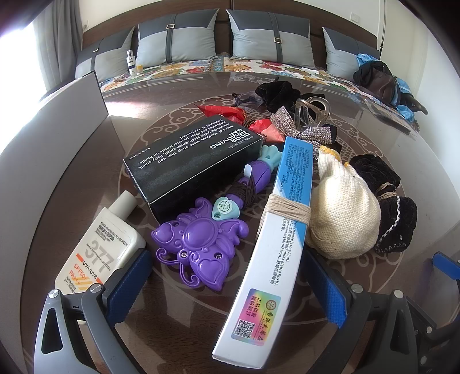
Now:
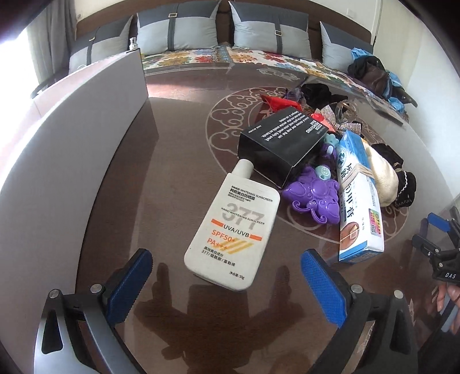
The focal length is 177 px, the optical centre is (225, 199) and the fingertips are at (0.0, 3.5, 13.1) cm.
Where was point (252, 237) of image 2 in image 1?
[98, 280]
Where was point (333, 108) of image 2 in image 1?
[292, 110]
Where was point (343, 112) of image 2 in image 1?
[312, 115]
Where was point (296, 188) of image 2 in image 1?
[161, 232]
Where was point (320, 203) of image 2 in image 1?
[192, 258]
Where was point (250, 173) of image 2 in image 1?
[127, 207]
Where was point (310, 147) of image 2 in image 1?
[199, 171]
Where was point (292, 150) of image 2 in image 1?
[164, 180]
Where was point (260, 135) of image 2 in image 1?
[139, 161]
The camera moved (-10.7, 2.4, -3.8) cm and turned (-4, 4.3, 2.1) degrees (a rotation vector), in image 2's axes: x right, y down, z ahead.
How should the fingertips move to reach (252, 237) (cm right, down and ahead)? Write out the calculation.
In image 1: (98, 280)
Lens distortion: too large to triangulate
Depth ≈ 12.0 cm
Right of the camera = (x - centre x) · depth / focal length = (252 - 225) · 12.0 / 177 = 1.8 cm
Down from the camera = (y - centre y) · depth / focal length = (237 - 199) · 12.0 / 177 = 2.6 cm
Offset = (right, down, depth) - fingertips = (1.8, 2.6, 12.0) - (0.0, 3.5, 13.1) = (1.8, -0.9, -1.1) cm
Between the fingers? maybe
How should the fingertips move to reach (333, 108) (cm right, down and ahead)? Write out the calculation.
In image 1: (292, 110)
Lens distortion: too large to triangulate
Depth ≈ 21.1 cm
Right of the camera ≈ 16.9 cm
Down from the camera ≈ -14.1 cm
Offset = (right, down, depth) - fingertips = (16.9, -14.1, 21.1) - (0.0, 3.5, 13.1) = (16.9, -17.6, 8.0) cm
Between the fingers? no
